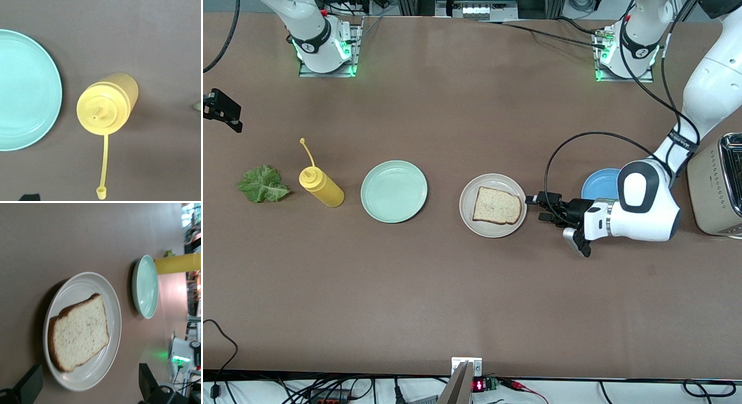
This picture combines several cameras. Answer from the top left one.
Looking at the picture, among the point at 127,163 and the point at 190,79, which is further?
the point at 127,163

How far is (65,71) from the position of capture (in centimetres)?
58.3

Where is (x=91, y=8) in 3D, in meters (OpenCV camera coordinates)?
(-0.014, -0.151, 0.558)

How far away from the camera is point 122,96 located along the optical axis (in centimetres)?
41.1

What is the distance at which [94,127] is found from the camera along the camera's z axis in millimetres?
411

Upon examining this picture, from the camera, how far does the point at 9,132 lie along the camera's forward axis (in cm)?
60.9

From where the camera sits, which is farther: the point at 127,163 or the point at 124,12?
the point at 127,163

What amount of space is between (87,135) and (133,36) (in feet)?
0.604

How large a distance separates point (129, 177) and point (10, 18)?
13.09 inches

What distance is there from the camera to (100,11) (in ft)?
1.823

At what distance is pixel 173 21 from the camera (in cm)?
53.5

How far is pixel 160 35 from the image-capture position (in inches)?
21.36

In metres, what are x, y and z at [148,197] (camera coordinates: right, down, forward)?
(0.085, 0.169, 0.591)

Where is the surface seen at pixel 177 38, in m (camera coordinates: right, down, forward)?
(0.126, -0.101, 0.538)

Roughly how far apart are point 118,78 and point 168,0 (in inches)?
6.01

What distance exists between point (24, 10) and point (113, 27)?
148 millimetres

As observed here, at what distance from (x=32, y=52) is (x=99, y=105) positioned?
21.6 centimetres

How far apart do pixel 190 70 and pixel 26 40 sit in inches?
10.57

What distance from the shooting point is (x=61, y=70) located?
584mm

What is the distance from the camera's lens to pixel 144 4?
540 mm
